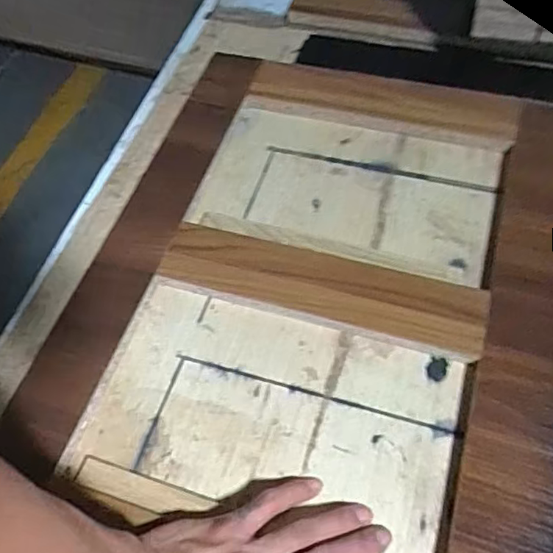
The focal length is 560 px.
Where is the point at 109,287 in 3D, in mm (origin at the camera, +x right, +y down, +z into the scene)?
(-142, 10, 477)

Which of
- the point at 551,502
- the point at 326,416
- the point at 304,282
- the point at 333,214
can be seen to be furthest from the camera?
the point at 333,214

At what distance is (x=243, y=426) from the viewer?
42.1 cm

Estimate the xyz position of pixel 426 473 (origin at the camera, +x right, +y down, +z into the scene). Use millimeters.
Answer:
(105, 139, 395)

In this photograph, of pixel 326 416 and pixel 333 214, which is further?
pixel 333 214

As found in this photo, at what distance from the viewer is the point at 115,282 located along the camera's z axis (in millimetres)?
479

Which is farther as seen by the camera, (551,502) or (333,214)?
(333,214)

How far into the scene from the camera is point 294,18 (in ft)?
2.222

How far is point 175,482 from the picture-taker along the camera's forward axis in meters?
0.400

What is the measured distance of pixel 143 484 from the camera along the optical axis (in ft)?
1.301

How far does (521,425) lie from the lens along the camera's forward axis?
0.392 m

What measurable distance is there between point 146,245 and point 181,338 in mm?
93

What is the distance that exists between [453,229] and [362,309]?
12.1cm

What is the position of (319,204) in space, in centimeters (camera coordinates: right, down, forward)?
(4.1, -6.8, 53.2)

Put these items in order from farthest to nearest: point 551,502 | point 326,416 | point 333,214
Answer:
1. point 333,214
2. point 326,416
3. point 551,502

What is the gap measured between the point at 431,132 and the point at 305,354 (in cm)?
26.6

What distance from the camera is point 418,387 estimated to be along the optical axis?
0.429m

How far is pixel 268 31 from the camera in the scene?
0.675 meters

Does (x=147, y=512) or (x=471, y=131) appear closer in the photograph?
(x=147, y=512)

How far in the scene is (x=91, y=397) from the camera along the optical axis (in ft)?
1.388

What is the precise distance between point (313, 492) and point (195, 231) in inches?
9.53

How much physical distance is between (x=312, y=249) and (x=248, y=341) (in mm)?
98

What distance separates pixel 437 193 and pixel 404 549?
313 millimetres
